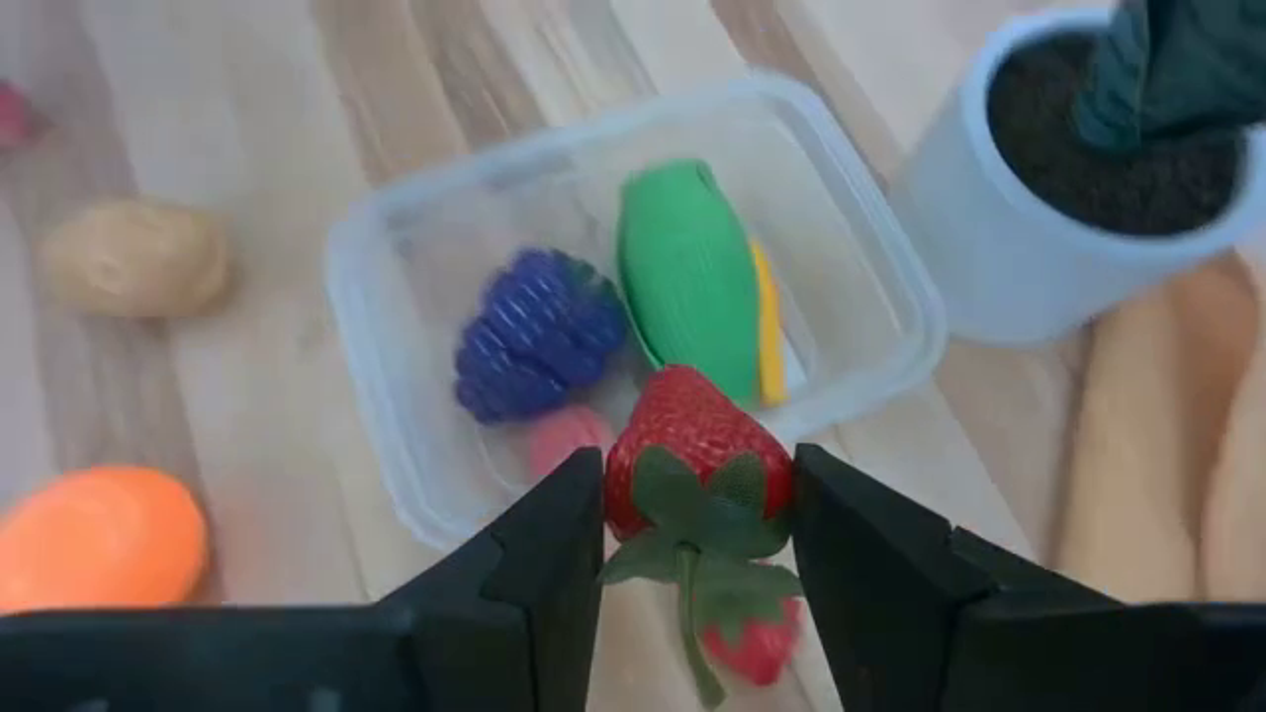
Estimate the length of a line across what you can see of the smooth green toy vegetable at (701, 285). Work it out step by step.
True span: about 4.3 cm
Edge pixels: (627, 304), (754, 273)
Apparent span = sqrt((754 - 627)^2 + (304 - 273)^2) = 131 px
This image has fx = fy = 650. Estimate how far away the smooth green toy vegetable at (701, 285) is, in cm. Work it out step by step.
Depth = focal length * true span / apparent span = 650 * 4.3 / 131 = 21.3 cm
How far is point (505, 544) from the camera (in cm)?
7.0
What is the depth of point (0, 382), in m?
0.234
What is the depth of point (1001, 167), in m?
0.193
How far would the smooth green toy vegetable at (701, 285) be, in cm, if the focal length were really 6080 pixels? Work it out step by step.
Depth = focal length * true span / apparent span = 6080 * 4.3 / 131 = 199.6 cm
